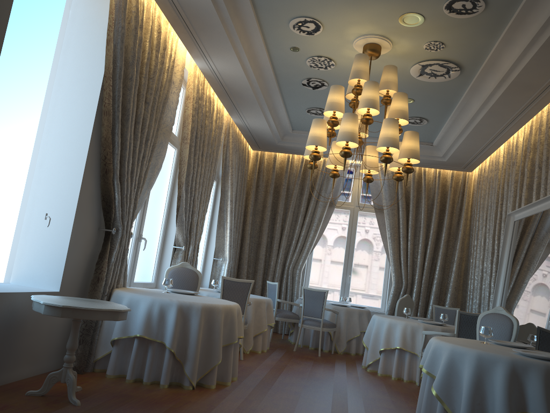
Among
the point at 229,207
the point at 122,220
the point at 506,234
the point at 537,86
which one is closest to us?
the point at 122,220

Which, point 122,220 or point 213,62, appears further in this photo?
point 213,62

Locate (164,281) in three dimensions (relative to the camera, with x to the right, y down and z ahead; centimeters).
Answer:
(-130, 88, 558)

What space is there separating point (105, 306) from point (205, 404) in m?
1.27

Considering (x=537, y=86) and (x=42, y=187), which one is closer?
(x=42, y=187)

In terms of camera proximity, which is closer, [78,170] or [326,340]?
[78,170]

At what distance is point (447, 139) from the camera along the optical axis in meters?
9.13

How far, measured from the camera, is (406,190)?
35.5 ft

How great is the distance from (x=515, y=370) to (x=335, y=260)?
13.6m

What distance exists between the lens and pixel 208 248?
984cm

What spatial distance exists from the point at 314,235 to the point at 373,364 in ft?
12.6

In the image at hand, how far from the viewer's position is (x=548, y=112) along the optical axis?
6.77m

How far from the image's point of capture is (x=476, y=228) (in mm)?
9790

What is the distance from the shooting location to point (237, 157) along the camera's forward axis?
976 centimetres

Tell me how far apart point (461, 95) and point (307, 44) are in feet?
8.57

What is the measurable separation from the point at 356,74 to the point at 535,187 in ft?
10.7

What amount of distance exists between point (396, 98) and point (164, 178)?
388 centimetres

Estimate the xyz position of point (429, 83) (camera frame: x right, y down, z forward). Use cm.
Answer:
(229, -182, 703)

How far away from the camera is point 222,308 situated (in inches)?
198

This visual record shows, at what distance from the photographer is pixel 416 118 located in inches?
331

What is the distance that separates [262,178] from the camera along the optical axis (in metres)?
11.3

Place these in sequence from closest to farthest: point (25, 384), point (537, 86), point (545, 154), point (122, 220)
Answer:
point (25, 384)
point (122, 220)
point (537, 86)
point (545, 154)

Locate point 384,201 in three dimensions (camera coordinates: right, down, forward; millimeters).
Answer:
(2434, -114, 10607)
